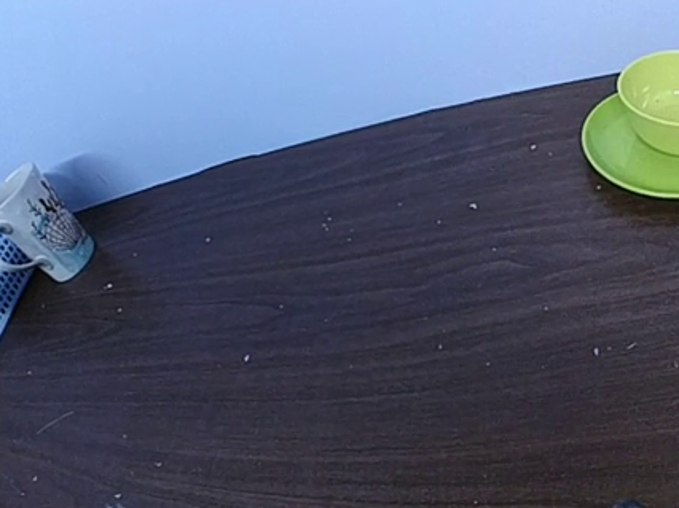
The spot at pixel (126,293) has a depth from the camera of 56.2 cm.
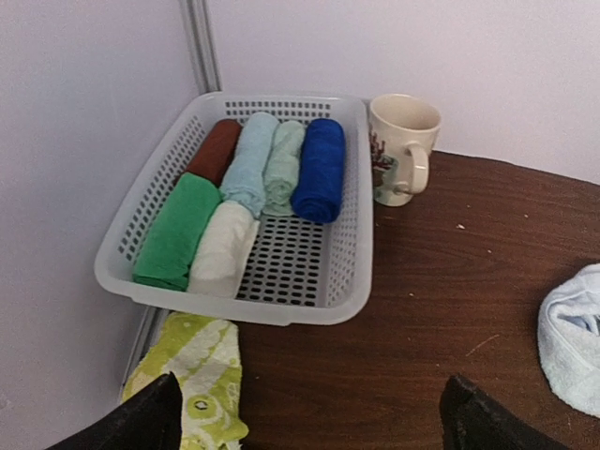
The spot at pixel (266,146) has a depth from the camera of 41.0 cm.
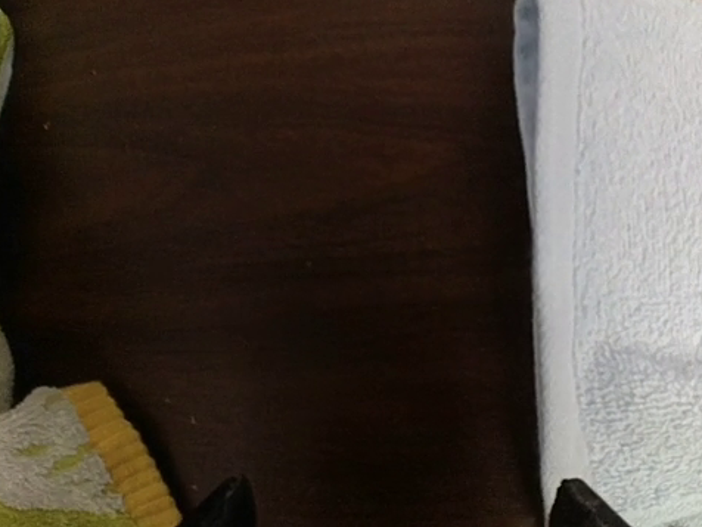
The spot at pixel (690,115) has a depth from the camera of 11.2 cm.
